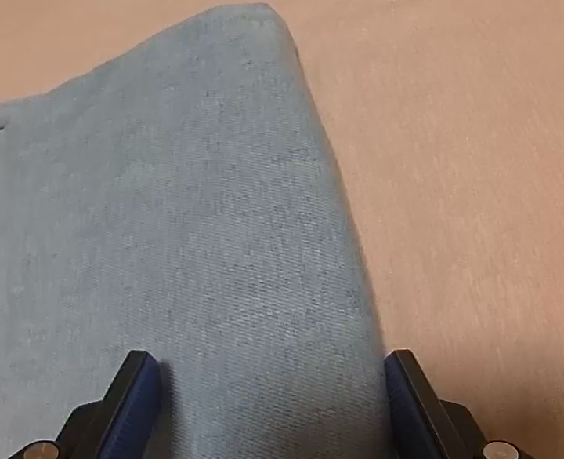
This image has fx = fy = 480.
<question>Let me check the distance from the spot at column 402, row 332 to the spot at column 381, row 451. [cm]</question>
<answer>3.2</answer>
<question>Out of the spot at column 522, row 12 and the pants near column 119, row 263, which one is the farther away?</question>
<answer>spot at column 522, row 12</answer>
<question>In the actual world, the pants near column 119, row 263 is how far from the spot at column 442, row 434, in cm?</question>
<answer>10.5</answer>
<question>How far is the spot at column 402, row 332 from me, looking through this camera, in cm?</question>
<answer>11.9</answer>
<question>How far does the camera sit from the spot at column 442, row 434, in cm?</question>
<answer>8.0</answer>
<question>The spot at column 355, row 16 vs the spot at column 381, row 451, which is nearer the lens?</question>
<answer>spot at column 381, row 451</answer>
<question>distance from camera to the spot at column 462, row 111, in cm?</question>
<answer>15.2</answer>
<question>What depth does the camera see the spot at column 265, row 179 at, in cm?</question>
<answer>14.1</answer>
